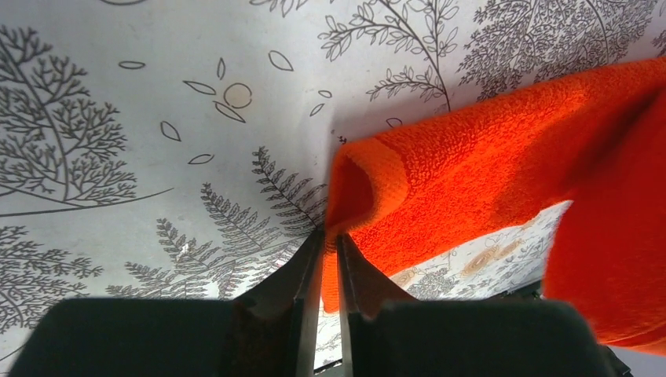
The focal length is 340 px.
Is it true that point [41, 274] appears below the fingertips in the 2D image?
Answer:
yes
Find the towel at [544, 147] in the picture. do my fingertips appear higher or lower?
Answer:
lower
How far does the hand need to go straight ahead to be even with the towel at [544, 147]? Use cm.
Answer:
4.7
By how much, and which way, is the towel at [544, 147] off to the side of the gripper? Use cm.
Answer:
right 11.0
